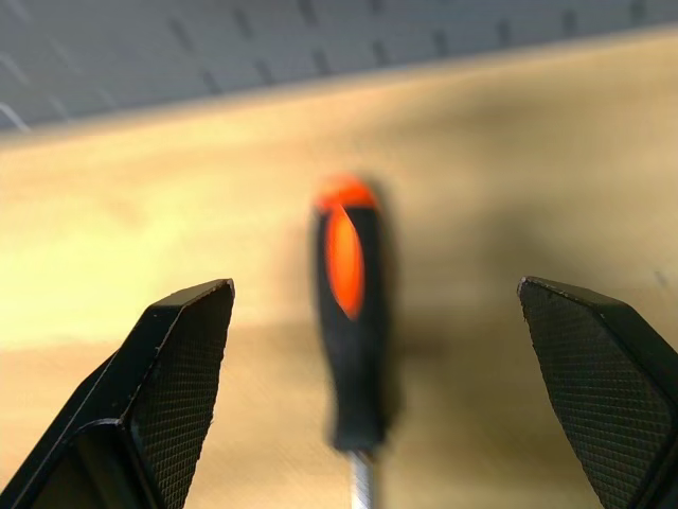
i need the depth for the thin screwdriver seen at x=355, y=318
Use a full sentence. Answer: In this image, the depth of the thin screwdriver seen at x=355, y=318 is roughly 14 centimeters.
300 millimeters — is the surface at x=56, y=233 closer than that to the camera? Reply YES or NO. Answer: YES
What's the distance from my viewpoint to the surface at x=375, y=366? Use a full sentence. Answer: From the lens, the surface at x=375, y=366 is about 13 centimeters away.
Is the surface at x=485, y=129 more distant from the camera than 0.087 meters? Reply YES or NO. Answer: YES
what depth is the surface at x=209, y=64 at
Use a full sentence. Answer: The range from the camera to the surface at x=209, y=64 is 18 centimeters.
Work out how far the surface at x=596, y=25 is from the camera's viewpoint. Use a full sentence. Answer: Measured from the camera, the surface at x=596, y=25 is 16 centimeters away.
